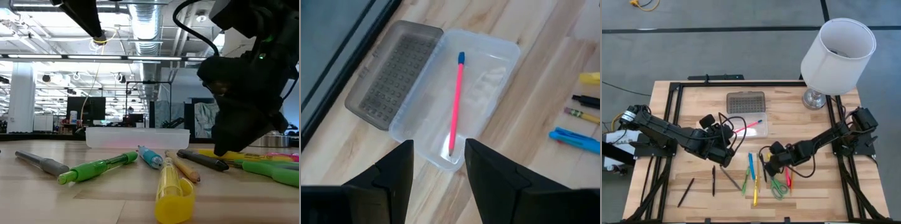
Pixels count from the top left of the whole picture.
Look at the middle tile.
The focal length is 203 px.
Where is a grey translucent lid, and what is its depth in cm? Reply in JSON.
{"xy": [397, 73], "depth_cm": 41.5}
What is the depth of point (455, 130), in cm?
32.5
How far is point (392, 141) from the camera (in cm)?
37.2
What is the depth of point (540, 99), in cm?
29.5
